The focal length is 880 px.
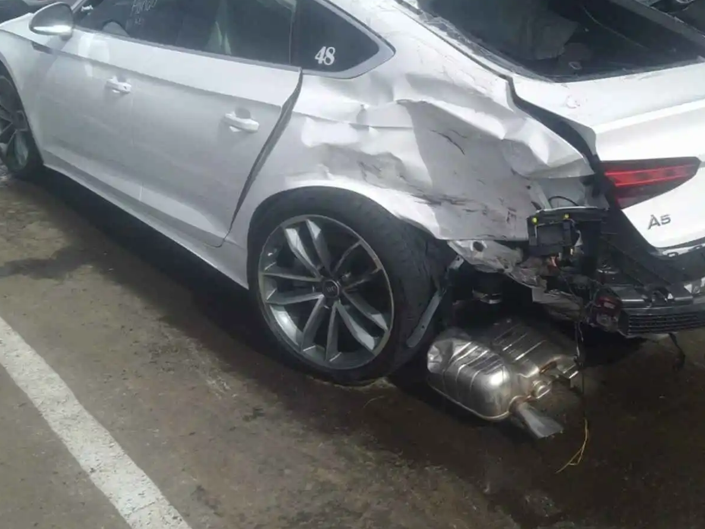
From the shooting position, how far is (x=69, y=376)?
3641mm

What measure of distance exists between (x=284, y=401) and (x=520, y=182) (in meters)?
1.31

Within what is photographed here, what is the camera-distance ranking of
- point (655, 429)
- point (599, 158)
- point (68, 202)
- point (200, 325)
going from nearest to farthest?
point (599, 158)
point (655, 429)
point (200, 325)
point (68, 202)

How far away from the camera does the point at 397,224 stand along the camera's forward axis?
3084 millimetres

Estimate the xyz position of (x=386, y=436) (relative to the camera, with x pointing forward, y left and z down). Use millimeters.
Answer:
(3229, -126, 624)

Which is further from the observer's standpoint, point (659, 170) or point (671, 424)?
point (671, 424)

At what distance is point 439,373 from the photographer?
10.6 ft

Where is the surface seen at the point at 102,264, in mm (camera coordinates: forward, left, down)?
(4663, 1286, -3)

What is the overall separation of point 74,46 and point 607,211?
3138 mm

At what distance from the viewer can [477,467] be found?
3.05 m

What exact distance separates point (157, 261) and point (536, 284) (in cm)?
243

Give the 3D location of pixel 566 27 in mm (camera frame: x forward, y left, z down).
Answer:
(3762, -941, -1042)

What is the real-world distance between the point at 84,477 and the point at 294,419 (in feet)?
2.46

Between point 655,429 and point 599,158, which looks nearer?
point 599,158

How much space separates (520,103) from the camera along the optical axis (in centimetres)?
277

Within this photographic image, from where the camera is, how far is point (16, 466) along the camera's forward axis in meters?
3.10

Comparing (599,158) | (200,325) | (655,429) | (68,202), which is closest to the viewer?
(599,158)

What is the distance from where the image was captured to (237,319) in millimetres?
4106

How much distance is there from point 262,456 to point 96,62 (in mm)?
2327

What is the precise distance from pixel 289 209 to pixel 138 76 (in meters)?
1.24

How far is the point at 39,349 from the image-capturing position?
385cm

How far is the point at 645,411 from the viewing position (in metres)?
3.35
